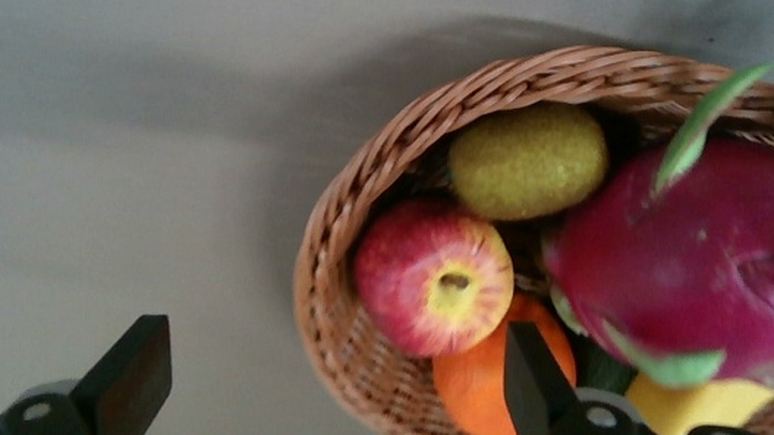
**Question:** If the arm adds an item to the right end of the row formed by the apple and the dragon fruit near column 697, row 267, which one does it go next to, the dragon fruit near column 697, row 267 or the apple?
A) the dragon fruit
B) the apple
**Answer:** A) the dragon fruit

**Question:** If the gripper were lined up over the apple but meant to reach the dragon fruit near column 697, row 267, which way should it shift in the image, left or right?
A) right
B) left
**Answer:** A) right

